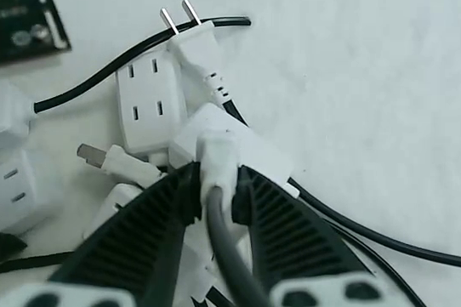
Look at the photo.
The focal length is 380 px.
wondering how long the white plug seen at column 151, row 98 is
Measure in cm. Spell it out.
Six centimetres
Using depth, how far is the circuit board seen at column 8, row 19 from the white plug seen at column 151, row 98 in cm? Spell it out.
Ten centimetres
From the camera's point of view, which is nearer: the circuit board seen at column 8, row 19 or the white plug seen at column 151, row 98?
The white plug
